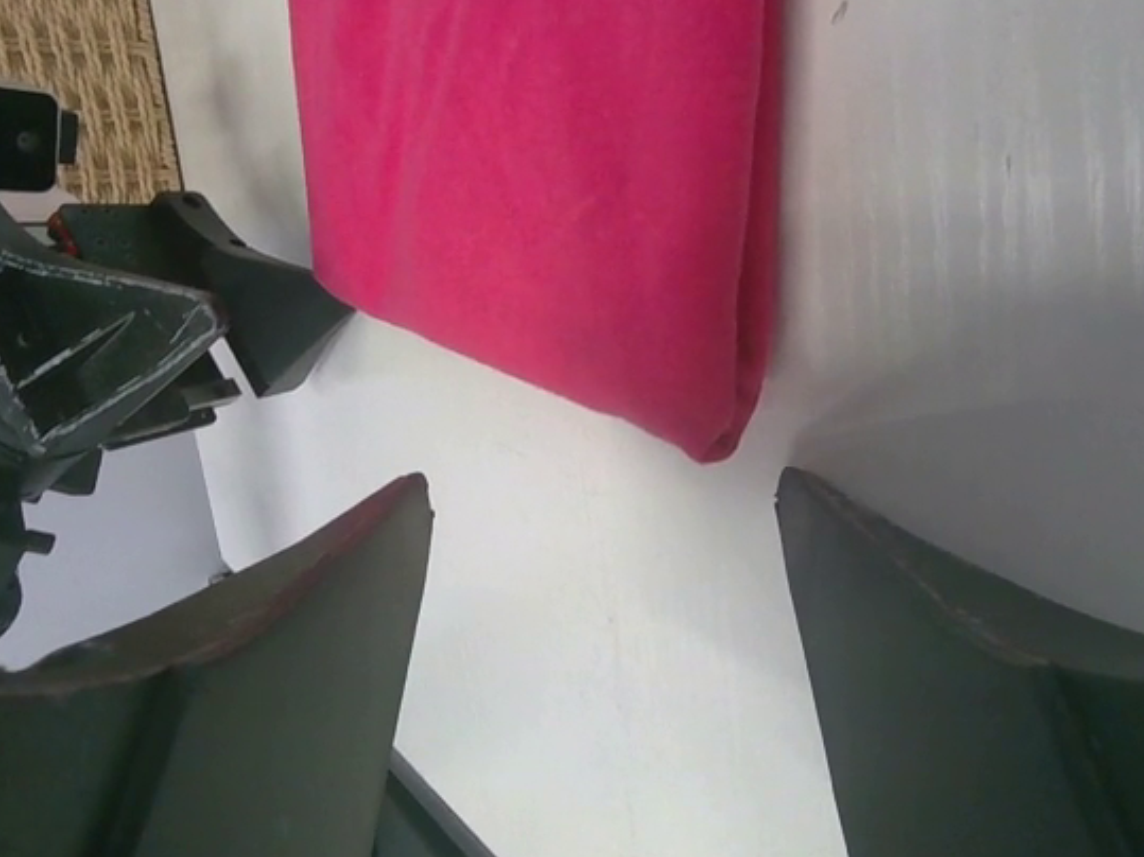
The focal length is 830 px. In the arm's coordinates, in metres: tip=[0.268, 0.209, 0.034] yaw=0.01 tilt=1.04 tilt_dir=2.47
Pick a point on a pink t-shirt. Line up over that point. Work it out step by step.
Pink t-shirt: at (538, 128)
Where the gripper would land: (724, 454)
Gap right in the picture: about -0.038 m
Gap up in the picture: about 0.062 m
Picture right, in the arm's axes = (cos(yaw), sin(yaw)) = (cos(0.01), sin(0.01)) = (1.000, 0.010)
Picture up, in the arm's axes = (-sin(yaw), cos(yaw)) = (-0.010, 1.000)
Move = gap right * picture right + gap up * picture up = -0.038 * (1.000, 0.010) + 0.062 * (-0.010, 1.000) = (-0.039, 0.062) m
New position = tip + move = (0.268, 0.209) + (-0.039, 0.062) = (0.229, 0.271) m
Length of the move = sqrt((-0.039)^2 + 0.062^2) = 0.073 m
Lined up before moving (within 0.02 m)? 0.073 >= 0.02, so no
